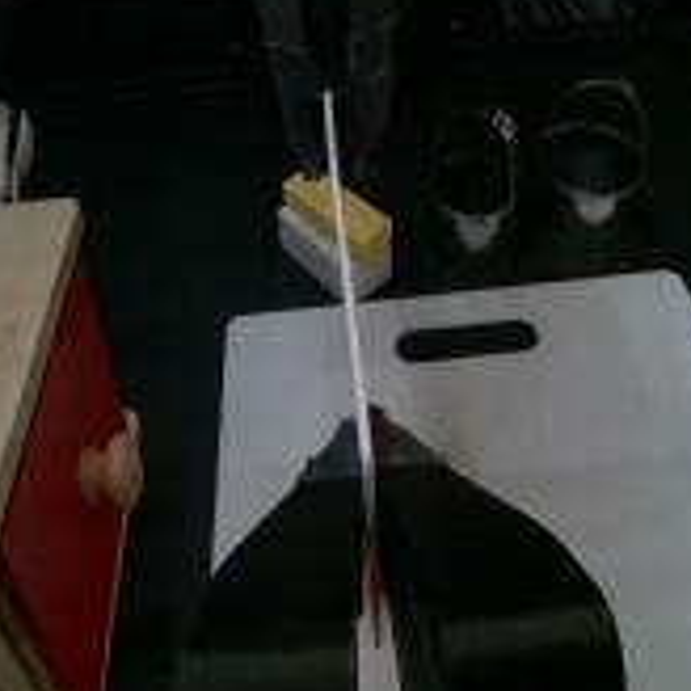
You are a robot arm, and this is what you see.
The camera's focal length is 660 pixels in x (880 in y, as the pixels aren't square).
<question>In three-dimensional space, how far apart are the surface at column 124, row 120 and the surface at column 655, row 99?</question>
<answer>I'd say 376 mm.</answer>
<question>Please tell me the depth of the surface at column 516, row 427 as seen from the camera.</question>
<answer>Roughly 303 mm.</answer>
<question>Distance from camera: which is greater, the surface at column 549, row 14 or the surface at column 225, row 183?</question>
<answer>The more distant is the surface at column 549, row 14.</answer>
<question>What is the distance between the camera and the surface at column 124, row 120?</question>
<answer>About 471 mm.</answer>
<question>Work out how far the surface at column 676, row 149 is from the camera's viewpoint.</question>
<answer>I'd estimate 427 mm.</answer>
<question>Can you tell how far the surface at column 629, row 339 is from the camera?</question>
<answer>331 mm, roughly.</answer>
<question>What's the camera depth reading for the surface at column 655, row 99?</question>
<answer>It's roughly 463 mm from the lens.</answer>
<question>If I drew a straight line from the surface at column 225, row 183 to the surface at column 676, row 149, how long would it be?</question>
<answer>It comes to 293 mm.</answer>
